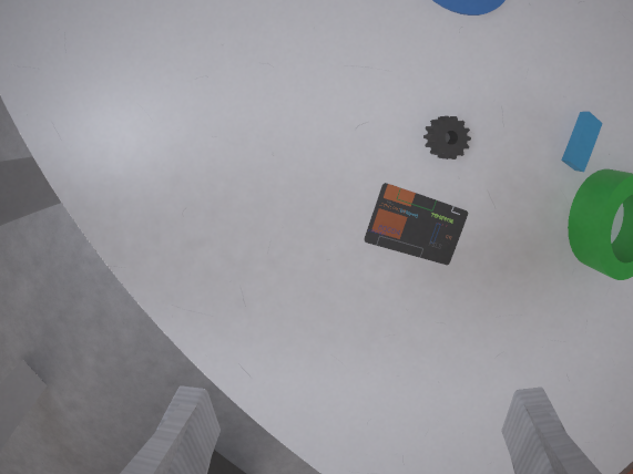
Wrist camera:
1. Pixel [298, 192] — depth, in m?
about 0.307 metres
2. How far does the block at [582, 141] lie from the point of view of this shot, in m?
about 0.298 metres
3. Which of pixel [414, 421] and pixel [460, 112] is at the greater distance from the camera?
pixel [414, 421]
4. depth from camera for the card at [415, 225]
Report lengths in m.
about 0.321 metres
5. Tell which is farther away: the gear at [453, 137] or pixel [621, 350].
pixel [621, 350]
6. Not the pixel distance, the real one: how far is pixel [460, 112] from pixel [584, 311], in m?
about 0.288 metres
